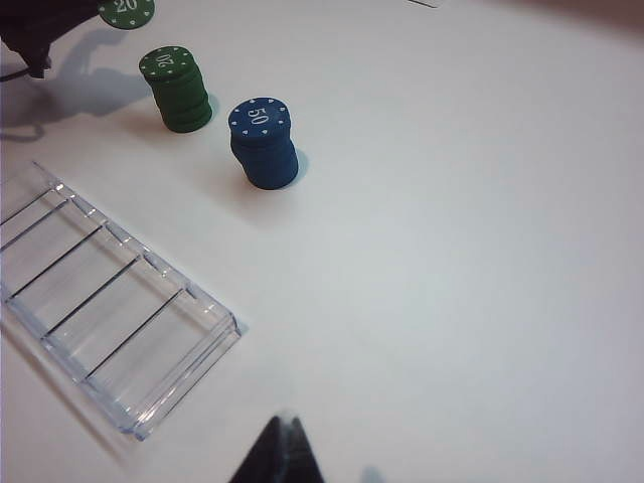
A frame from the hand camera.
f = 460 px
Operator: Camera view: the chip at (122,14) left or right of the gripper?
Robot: Left.
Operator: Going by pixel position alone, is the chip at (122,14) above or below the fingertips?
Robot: Above.
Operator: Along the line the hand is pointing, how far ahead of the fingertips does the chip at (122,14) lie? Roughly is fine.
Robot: Approximately 0.29 m.
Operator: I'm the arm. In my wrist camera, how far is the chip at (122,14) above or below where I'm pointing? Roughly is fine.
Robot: 0.05 m up.
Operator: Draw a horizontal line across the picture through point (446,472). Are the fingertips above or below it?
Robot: Above.
